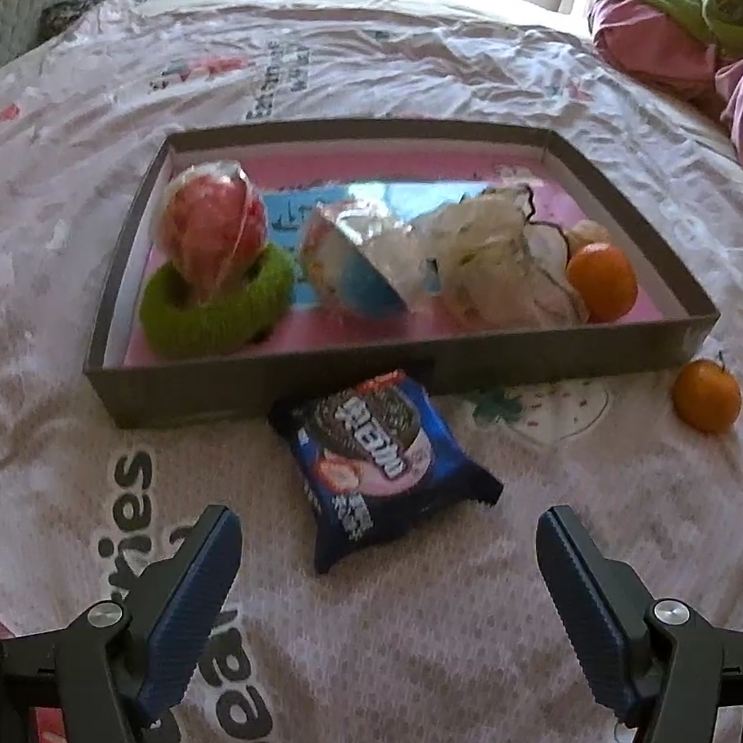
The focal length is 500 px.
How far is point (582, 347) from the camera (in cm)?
21.2
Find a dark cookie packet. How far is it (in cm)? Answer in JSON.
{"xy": [376, 453], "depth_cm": 17.0}
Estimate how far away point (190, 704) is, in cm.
12.3
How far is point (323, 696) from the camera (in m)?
0.131
